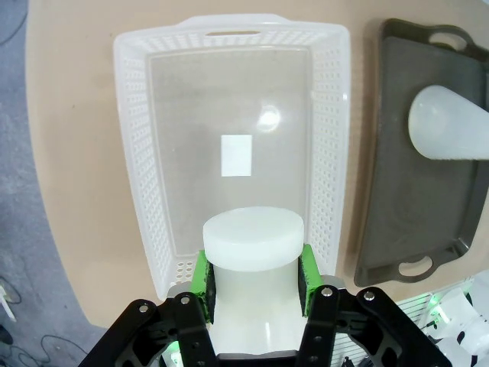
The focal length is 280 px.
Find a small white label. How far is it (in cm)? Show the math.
Pixel: (236, 157)
Edges: (236, 134), (236, 176)
Size in the image = 176 - 134 = 42 px
Real size ≈ 4.9 cm
Depth = focal length × real size / size in the image = 280 × 4.9 / 42 = 32.7 cm
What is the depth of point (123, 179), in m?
0.317
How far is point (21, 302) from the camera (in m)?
1.341
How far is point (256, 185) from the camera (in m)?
0.338
